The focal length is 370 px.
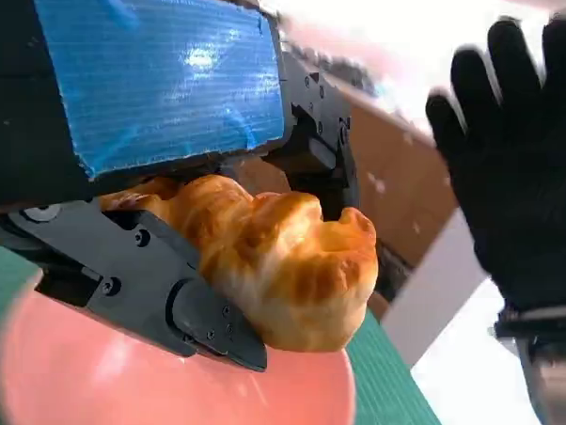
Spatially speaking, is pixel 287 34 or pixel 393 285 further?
pixel 287 34

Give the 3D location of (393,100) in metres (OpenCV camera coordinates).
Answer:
(0.642, -0.653, 2.124)

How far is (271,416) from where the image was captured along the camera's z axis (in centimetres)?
25.1

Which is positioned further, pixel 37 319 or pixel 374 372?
pixel 374 372

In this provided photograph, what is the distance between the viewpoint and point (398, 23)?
6.913ft

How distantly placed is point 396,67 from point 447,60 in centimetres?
29.9

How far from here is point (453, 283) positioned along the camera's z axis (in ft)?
2.785

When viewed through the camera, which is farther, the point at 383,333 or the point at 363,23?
the point at 363,23

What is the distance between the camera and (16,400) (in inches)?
6.27

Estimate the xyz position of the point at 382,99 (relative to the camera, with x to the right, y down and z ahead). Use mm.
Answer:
(561, -641, 2070)

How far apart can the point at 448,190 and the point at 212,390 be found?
1.496m

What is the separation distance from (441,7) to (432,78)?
1.189 ft

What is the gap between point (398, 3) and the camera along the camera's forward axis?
2100mm

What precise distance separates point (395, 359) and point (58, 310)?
0.351m

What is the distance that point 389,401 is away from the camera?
0.362m

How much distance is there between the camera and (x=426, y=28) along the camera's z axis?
1984 millimetres

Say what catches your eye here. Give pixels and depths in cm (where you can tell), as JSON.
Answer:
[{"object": "bread", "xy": [290, 265]}, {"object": "bowl", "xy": [102, 378], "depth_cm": 23.5}]

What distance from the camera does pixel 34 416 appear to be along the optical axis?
16.7cm
